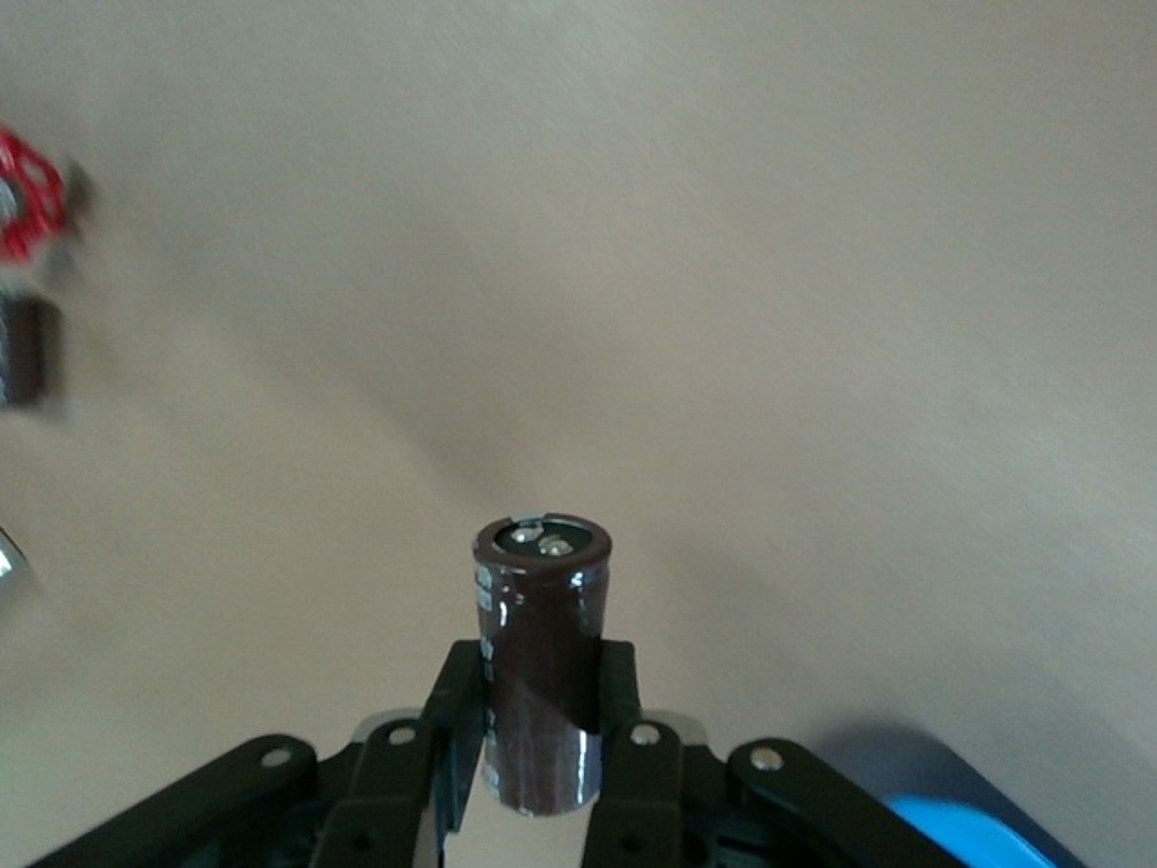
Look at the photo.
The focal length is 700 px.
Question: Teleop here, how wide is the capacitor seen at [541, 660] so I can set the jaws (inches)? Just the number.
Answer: 0.9

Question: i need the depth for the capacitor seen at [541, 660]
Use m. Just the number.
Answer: 0.142

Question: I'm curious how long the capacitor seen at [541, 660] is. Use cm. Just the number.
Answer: 6.5

